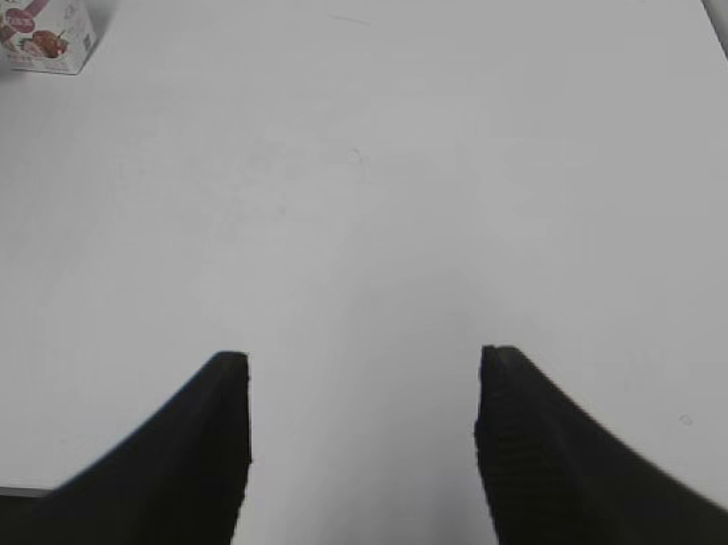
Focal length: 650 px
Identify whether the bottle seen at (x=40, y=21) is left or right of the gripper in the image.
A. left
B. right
A
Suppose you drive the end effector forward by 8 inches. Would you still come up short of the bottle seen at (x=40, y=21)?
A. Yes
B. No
A
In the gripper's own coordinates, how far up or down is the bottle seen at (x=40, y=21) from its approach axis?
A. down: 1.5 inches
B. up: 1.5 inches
B
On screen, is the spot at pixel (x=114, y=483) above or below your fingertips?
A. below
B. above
A
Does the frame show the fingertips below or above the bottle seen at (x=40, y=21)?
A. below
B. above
A
